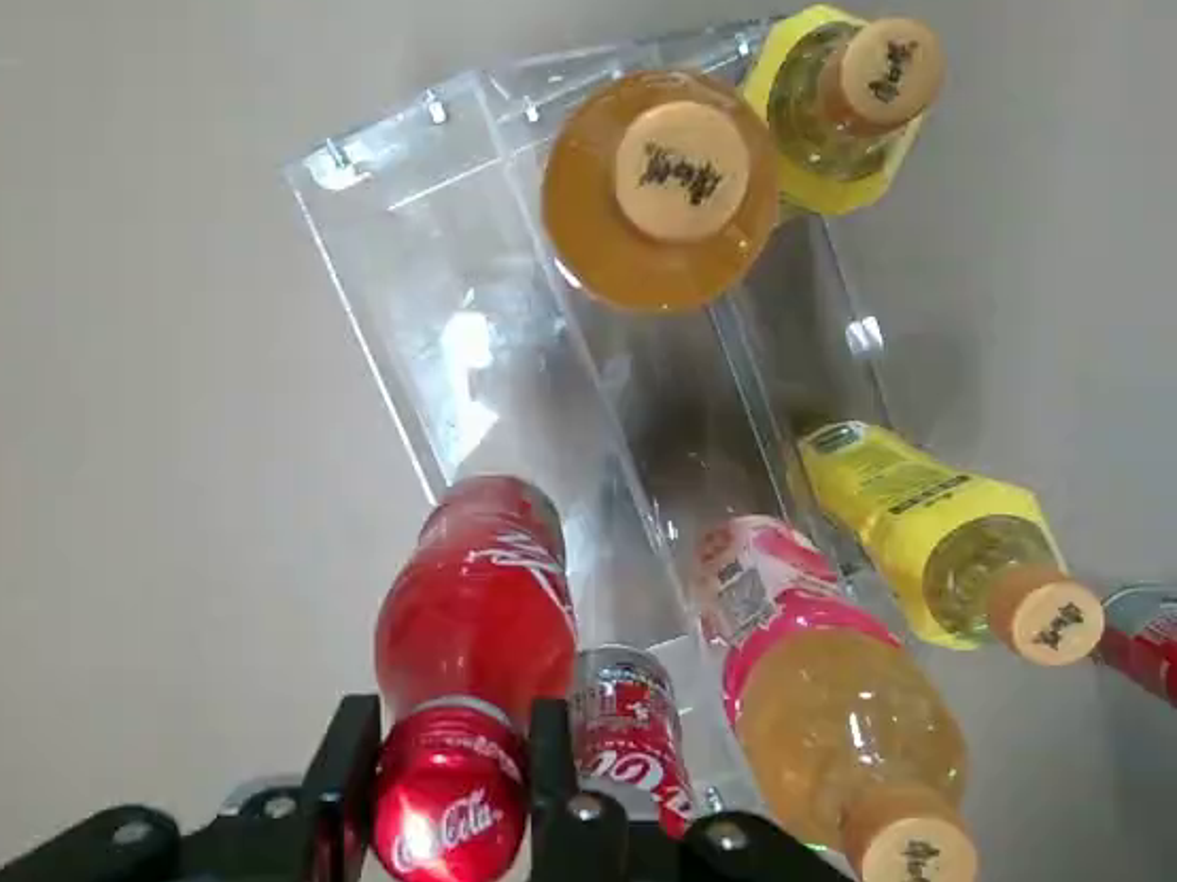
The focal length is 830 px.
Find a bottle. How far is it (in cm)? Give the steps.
Position in the image: (961, 545)
Edges: (891, 585), (1021, 489)
Size in pixels = sqrt((1021 - 891)**2 + (585 - 489)**2) = 162 px
Real size ~ 5.9 cm
Distance from the camera = focal length * real size / size in pixels = 830 * 5.9 / 162 = 30.2 cm
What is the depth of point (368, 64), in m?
0.452
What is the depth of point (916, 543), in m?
0.313
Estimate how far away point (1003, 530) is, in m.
0.300
